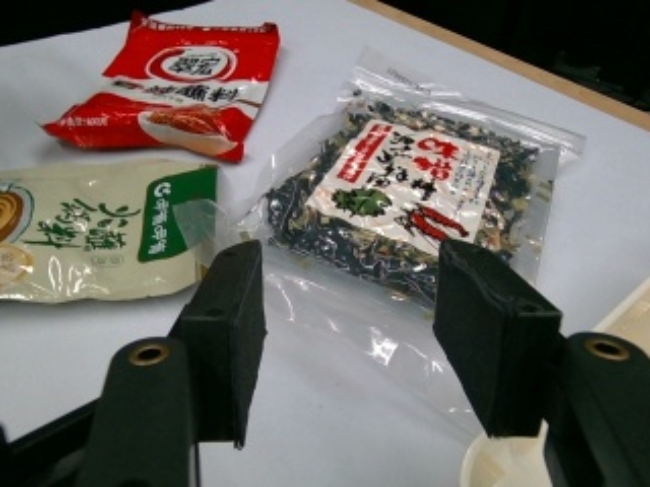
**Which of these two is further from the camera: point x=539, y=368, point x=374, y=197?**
Point x=374, y=197

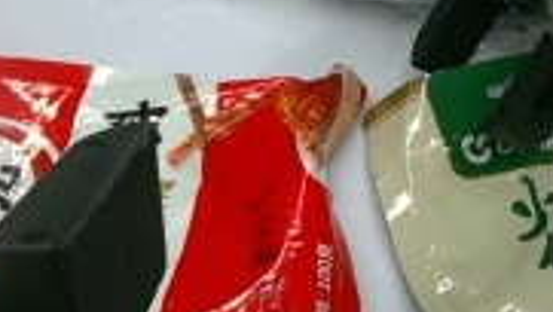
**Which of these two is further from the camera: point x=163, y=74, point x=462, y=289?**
Point x=163, y=74

